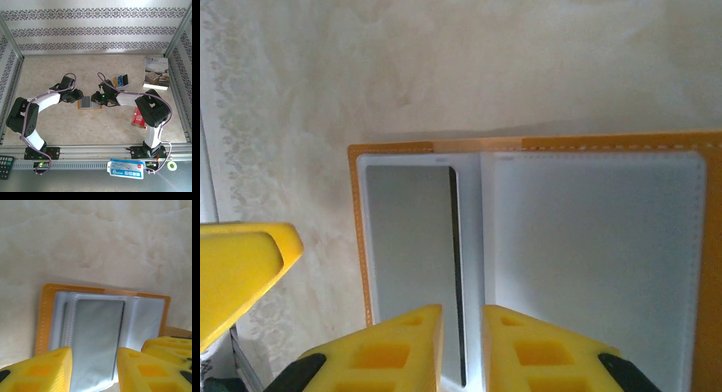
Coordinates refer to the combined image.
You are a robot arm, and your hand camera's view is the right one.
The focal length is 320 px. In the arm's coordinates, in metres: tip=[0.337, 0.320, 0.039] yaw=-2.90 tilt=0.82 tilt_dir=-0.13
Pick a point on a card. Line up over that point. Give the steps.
Card: pixel (455, 270)
Going straight down, the gripper lands at: (517, 290)
Gap right in the picture ≈ -0.021 m
Gap up in the picture ≈ 0.005 m
Picture right, in the arm's axes = (cos(yaw), sin(yaw)) = (cos(-2.90), sin(-2.90)) = (-0.971, -0.239)
Picture up, in the arm's axes = (-sin(yaw), cos(yaw)) = (0.239, -0.971)
Move = gap right × picture right + gap up × picture up = -0.021 × (-0.971, -0.239) + 0.005 × (0.239, -0.971) = (0.022, 0.000) m
Target = tip + move = (0.337, 0.320) + (0.022, 0.000) = (0.359, 0.320) m
Length of the move = √(0.022² + 0.000²) = 0.022 m
Lined up already (within 0.02 m)? 0.022 ≥ 0.02, so no
